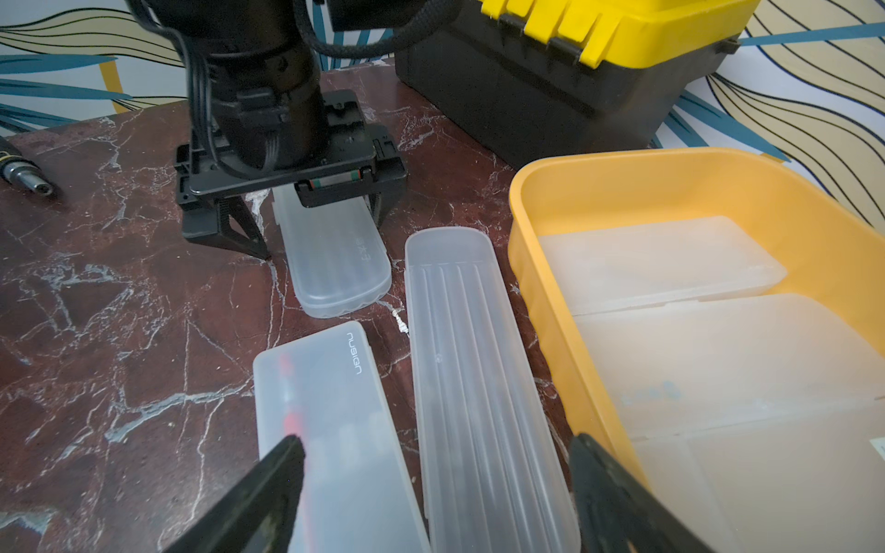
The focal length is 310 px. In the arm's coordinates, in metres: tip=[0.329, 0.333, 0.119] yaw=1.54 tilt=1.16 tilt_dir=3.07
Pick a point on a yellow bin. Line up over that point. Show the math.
Yellow bin: at (594, 191)
Spot straight below the gripper: (421, 491)
Error right in the image ~ 0.138 m
Error up in the image ~ 0.197 m
Image right, in the arm's axes = (cos(yaw), sin(yaw)) = (cos(1.54), sin(1.54)) = (0.031, 1.000)
Image up, in the arm's axes = (-sin(yaw), cos(yaw)) = (-1.000, 0.031)
Move = error right * image right + error up * image up = 0.138 * (0.031, 1.000) + 0.197 * (-1.000, 0.031) = (-0.193, 0.144) m
Target = tip + move = (0.329, 0.333) + (-0.193, 0.144) = (0.136, 0.477) m
Length of the move = sqrt((-0.193)**2 + 0.144**2) = 0.241 m
Lined up already (within 0.02 m)? 0.241 >= 0.02, so no
